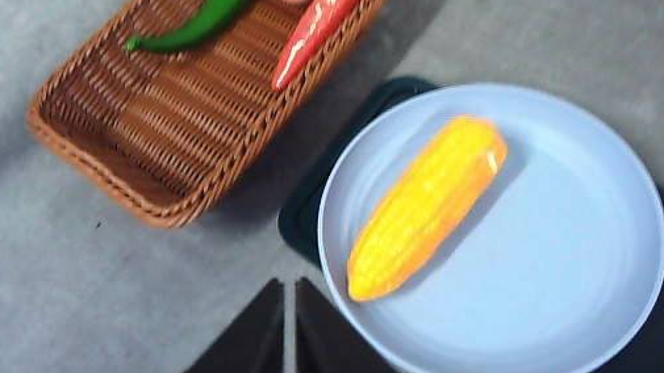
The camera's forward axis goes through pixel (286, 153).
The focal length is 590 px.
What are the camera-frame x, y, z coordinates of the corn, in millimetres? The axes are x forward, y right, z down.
(351, 88, 24)

